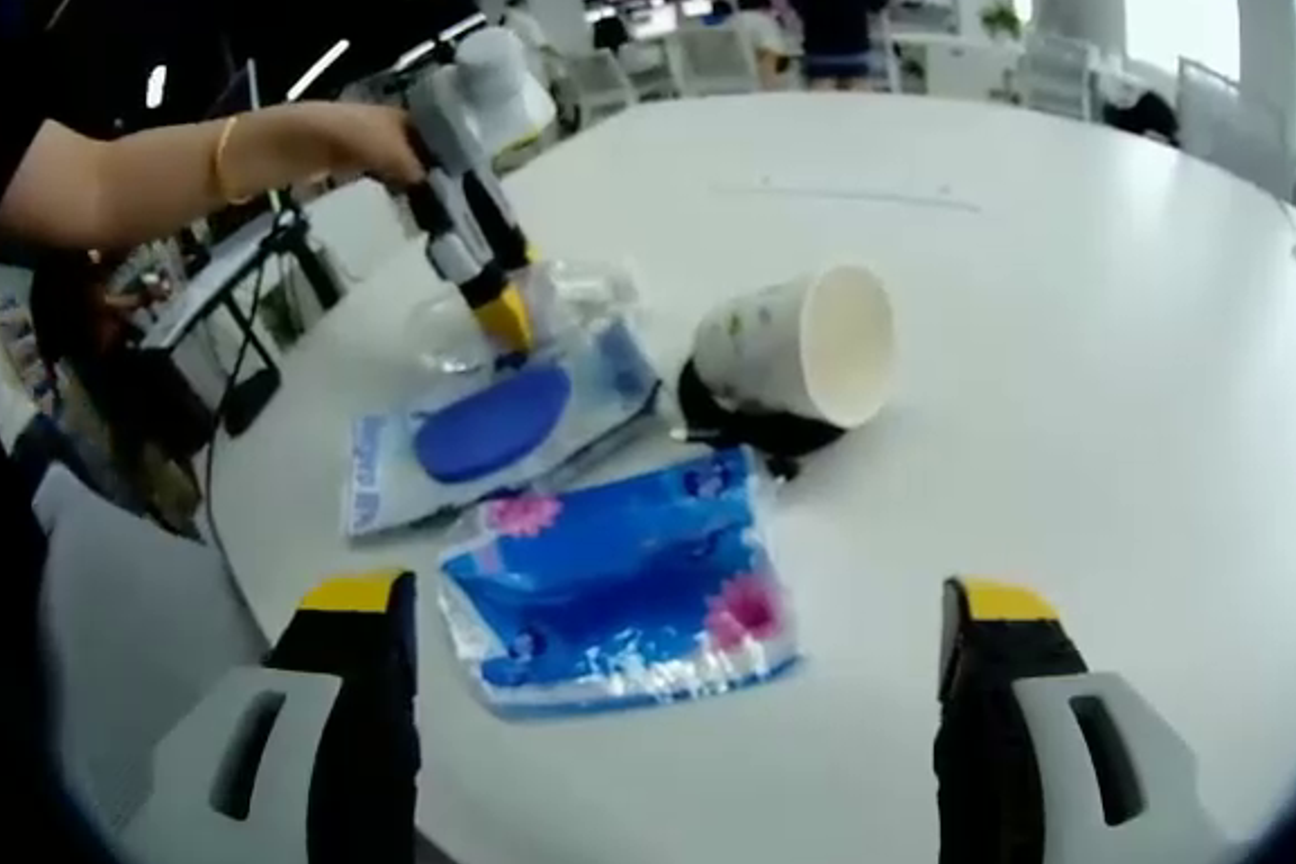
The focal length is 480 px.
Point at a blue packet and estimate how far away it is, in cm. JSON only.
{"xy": [628, 592], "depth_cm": 16.7}
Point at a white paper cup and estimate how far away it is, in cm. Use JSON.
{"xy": [804, 345], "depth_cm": 17.4}
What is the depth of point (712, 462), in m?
0.214
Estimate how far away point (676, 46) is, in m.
2.472
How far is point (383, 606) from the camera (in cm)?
7.6
